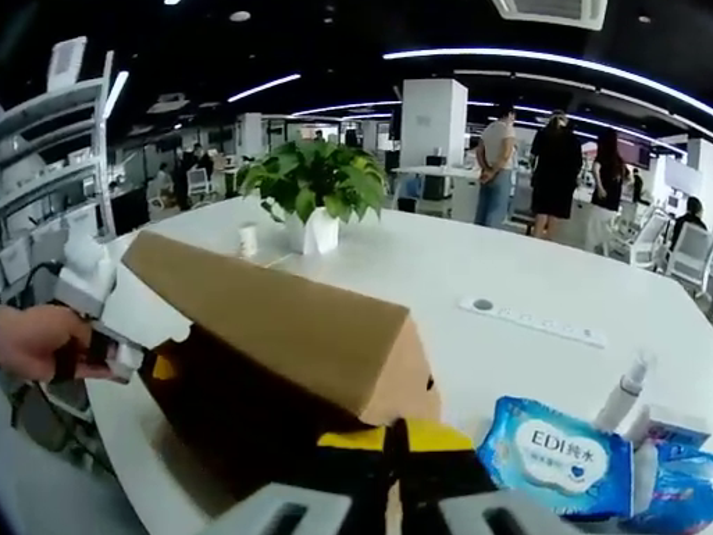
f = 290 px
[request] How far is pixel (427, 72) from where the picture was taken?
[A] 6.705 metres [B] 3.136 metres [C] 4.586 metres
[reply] C
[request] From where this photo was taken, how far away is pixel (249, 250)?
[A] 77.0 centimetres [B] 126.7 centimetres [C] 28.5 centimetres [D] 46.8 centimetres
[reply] A
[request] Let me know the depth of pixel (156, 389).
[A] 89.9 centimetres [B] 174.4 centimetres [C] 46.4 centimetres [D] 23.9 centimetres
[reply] D
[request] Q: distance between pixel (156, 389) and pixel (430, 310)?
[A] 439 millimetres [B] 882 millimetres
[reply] A
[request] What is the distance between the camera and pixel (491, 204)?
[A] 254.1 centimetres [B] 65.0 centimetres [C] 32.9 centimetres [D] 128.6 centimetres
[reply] A
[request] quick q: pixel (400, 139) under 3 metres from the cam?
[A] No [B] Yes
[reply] A
